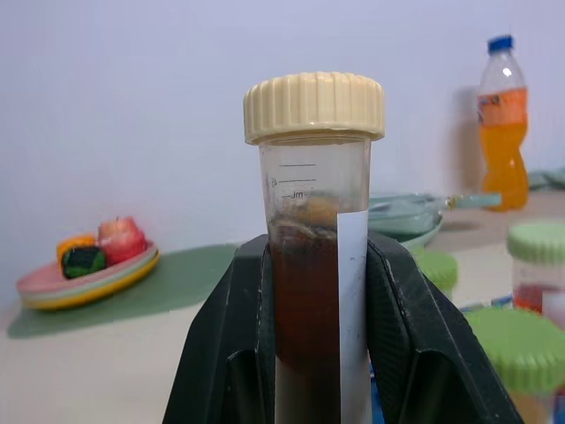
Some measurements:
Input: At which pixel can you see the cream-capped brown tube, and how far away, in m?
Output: (314, 220), 0.08 meters
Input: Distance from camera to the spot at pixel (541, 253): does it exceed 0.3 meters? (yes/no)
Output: No
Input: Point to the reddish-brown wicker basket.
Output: I can't tell, because I don't see any reddish-brown wicker basket.
